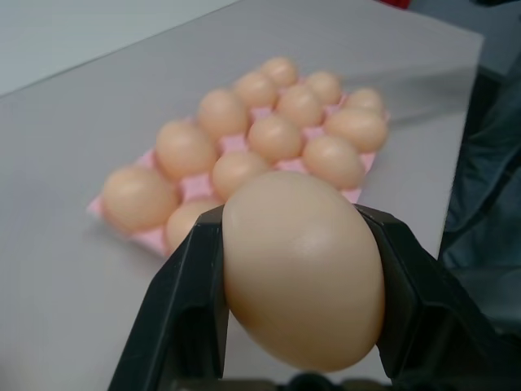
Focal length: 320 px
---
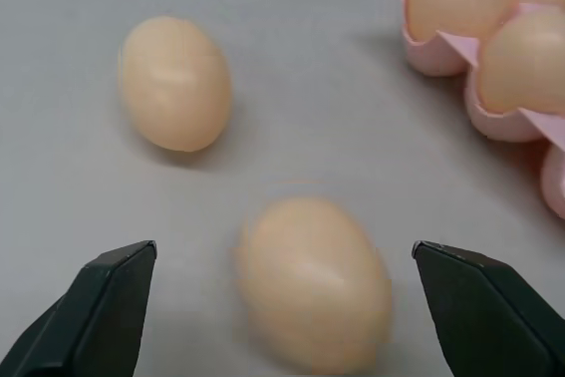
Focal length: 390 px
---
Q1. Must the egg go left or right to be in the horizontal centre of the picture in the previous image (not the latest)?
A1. right

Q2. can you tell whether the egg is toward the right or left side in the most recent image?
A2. left

